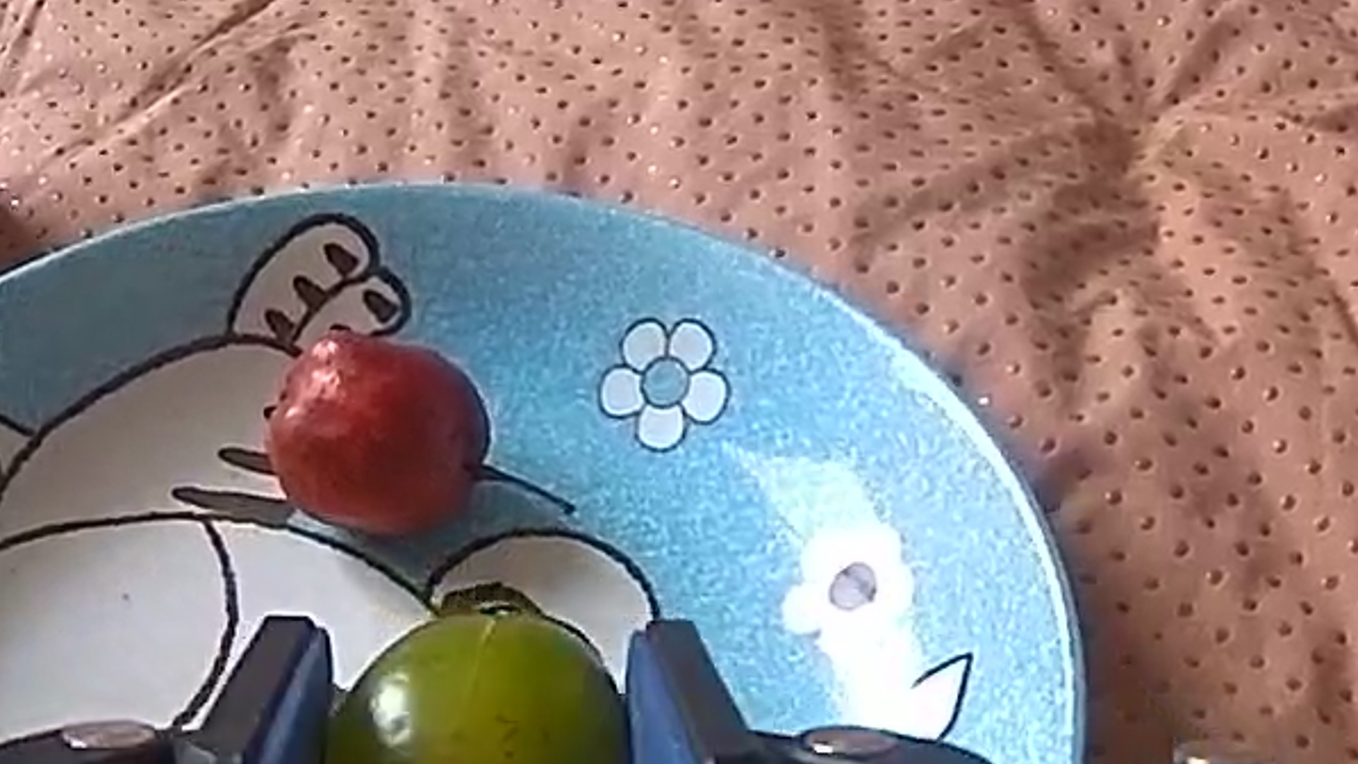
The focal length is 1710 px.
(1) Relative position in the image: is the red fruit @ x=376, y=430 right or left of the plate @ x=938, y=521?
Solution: left
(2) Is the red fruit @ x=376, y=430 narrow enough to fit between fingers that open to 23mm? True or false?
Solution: False.
